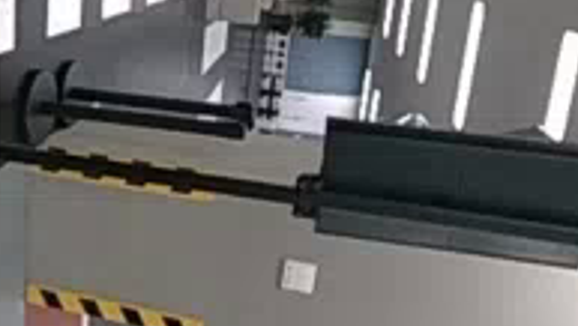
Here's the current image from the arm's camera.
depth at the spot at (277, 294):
2.74 m
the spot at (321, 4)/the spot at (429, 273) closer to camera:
the spot at (429, 273)
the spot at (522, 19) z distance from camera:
5.28 m
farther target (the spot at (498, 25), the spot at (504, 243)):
the spot at (498, 25)
